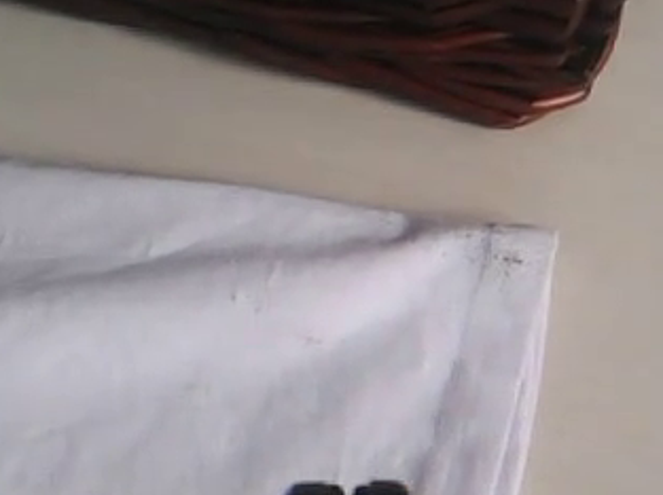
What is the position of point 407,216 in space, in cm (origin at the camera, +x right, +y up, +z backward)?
(2.4, 0.9, -32.1)

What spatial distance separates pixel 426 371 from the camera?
0.989ft

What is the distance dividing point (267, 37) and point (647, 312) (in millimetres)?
144

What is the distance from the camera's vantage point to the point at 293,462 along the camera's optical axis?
0.29 metres

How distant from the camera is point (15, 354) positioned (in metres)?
0.30

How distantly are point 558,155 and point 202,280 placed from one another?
4.68 inches

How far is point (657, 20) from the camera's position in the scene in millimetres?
352

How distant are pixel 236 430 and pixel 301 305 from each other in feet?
0.14

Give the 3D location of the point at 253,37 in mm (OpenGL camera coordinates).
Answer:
(-25, 67, -335)

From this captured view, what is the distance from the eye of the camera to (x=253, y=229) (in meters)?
0.32

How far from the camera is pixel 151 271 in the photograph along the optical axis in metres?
0.32

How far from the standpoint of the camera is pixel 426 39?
310 mm

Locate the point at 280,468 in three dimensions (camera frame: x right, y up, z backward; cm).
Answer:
(-1.4, -6.2, -29.1)

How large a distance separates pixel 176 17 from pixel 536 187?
0.13m

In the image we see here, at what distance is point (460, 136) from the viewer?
1.098 feet

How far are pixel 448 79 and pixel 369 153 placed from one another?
0.03 m

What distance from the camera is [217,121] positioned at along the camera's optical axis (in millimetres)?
338

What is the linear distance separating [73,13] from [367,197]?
4.70 inches
